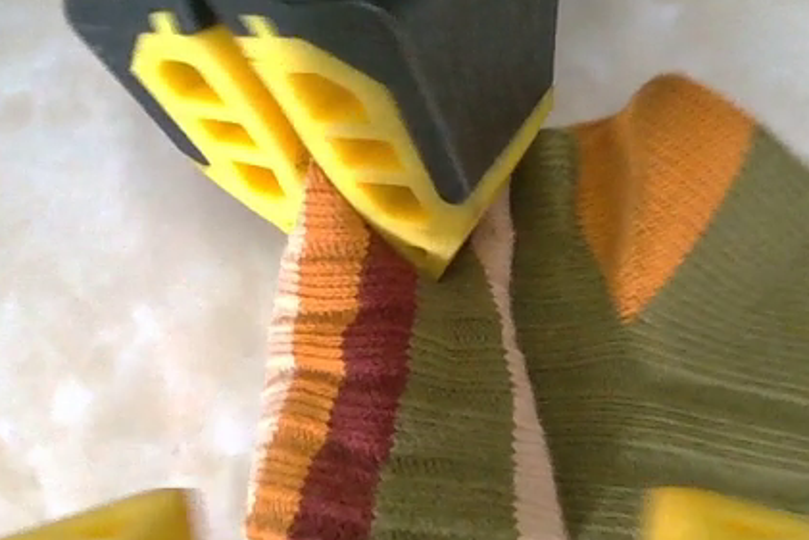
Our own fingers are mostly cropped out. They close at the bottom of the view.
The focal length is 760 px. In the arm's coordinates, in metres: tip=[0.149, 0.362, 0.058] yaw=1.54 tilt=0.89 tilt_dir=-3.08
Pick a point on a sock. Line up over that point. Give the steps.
Sock: pixel (406, 498)
Spot straight below the gripper: (436, 537)
Error right in the image: about -0.004 m
Error up in the image: about 0.006 m
Image right, in the arm's axes = (cos(yaw), sin(yaw)) = (cos(1.54), sin(1.54)) = (0.031, 1.000)
Image up, in the arm's axes = (-sin(yaw), cos(yaw)) = (-1.000, 0.031)
Move = error right * image right + error up * image up = -0.004 * (0.031, 1.000) + 0.006 * (-1.000, 0.031) = (-0.006, -0.004) m
Target = tip + move = (0.149, 0.362) + (-0.006, -0.004) = (0.143, 0.358) m
Length of the move = sqrt((-0.006)^2 + (-0.004)^2) = 0.007 m
Lined up to begin with (within 0.02 m)? 0.007 < 0.02, so yes
